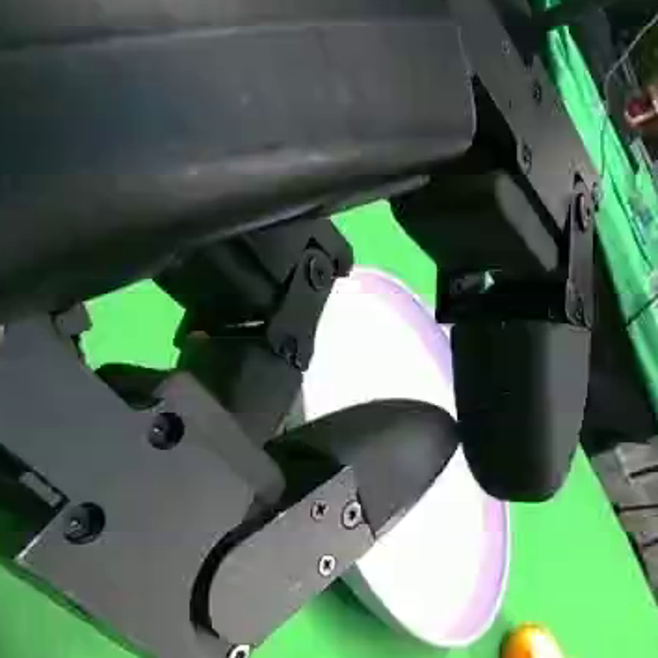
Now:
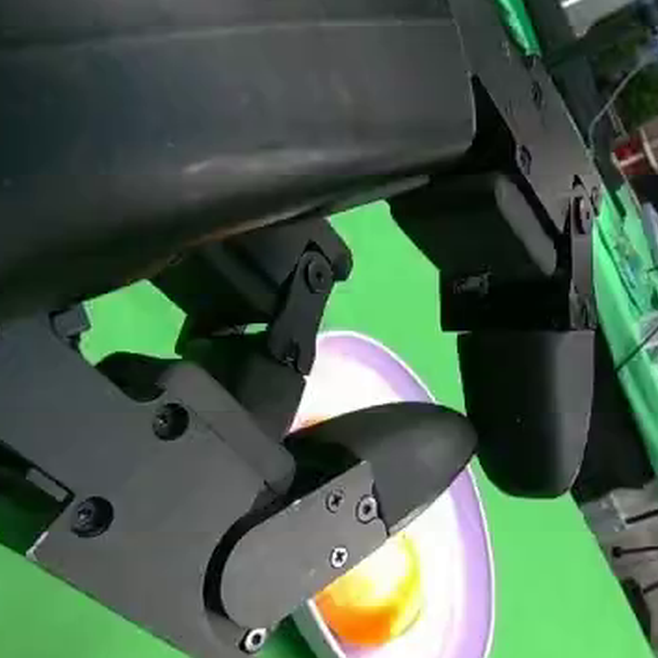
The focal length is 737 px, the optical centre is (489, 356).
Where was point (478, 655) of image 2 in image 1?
[496, 590]
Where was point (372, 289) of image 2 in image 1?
[393, 229]
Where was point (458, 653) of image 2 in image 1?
[476, 588]
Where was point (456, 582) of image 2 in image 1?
[474, 521]
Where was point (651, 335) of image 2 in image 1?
out of view
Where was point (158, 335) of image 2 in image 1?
hidden
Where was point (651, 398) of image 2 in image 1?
out of view
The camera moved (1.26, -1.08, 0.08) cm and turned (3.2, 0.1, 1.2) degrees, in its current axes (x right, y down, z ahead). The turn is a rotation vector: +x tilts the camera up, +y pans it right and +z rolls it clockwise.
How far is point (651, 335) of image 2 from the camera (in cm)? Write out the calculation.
Same point in image 1: out of view, so can't triangulate
Estimated depth ~ 123.6 cm
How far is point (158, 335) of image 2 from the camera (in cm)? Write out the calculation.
Same point in image 1: hidden, so can't triangulate
Estimated depth ~ 29.5 cm
